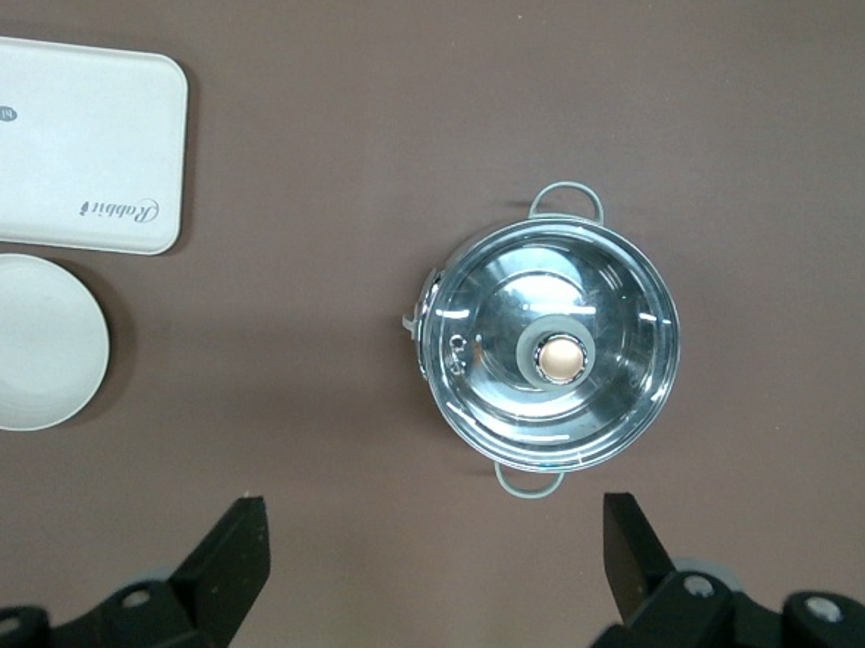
Input: Could you estimate how far the pot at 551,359 is from the fingertips of the gripper?
Output: 33.2 centimetres
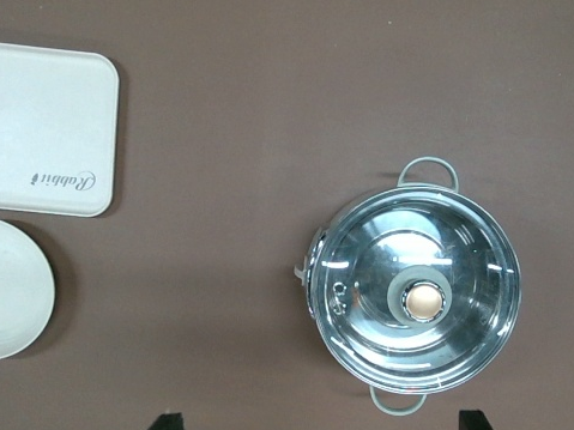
Input: Could you estimate how far the pot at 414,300 is from the fingertips of the gripper?
Output: 33.1 centimetres
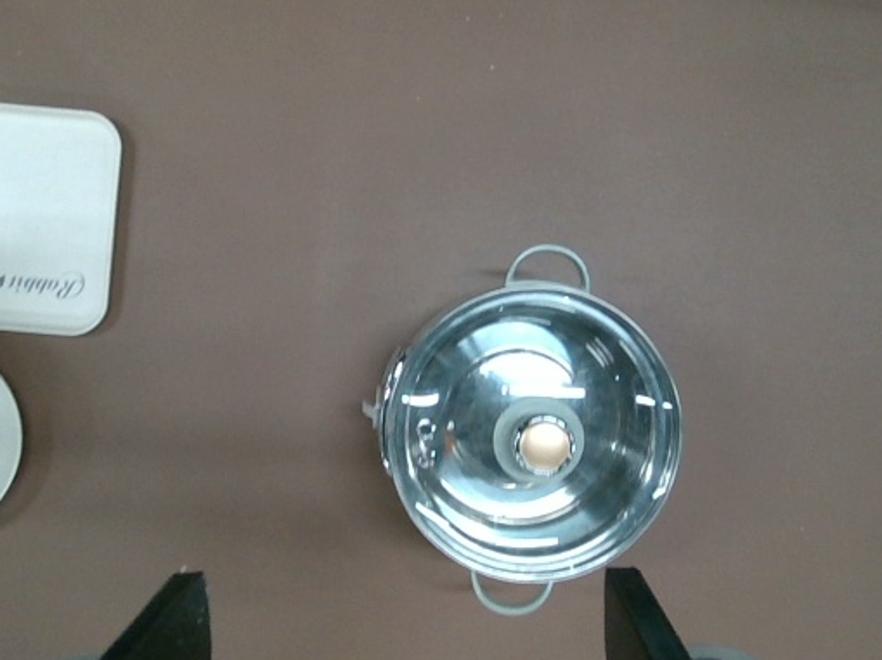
Input: Could you estimate how far the pot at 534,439 is from the fingertips of the gripper?
Output: 34.8 centimetres
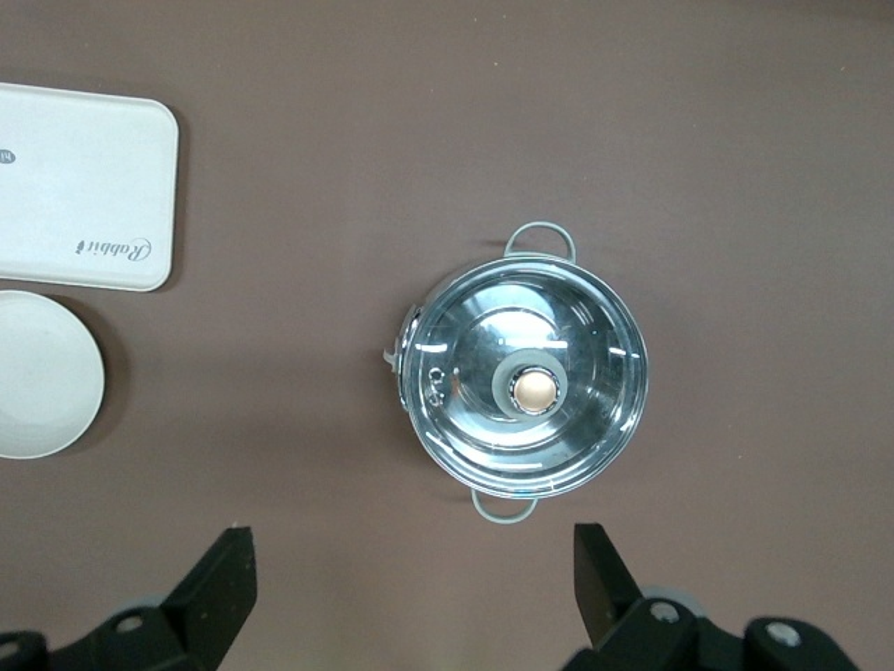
Input: Could you estimate how far the pale green pot at 524,369 is from the fingertips of the gripper?
Output: 34.2 centimetres
